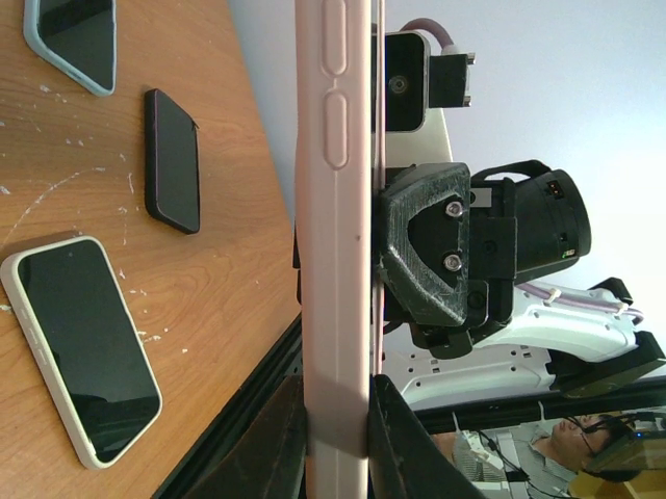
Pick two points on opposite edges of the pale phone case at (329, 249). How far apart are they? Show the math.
True size ≈ 1.2 cm
Opposite edges: (299, 249), (369, 249)
Apparent size = 369 − 299 = 70 px
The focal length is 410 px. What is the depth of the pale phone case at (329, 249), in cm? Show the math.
Distance from the camera = focal length × true size / apparent size = 410 × 1.2 / 70 = 7.0 cm
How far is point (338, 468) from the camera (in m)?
0.072
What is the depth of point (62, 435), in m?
0.254
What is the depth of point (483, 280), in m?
0.178
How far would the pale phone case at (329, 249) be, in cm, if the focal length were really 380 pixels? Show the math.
Distance from the camera = focal length × true size / apparent size = 380 × 1.2 / 70 = 6.5 cm
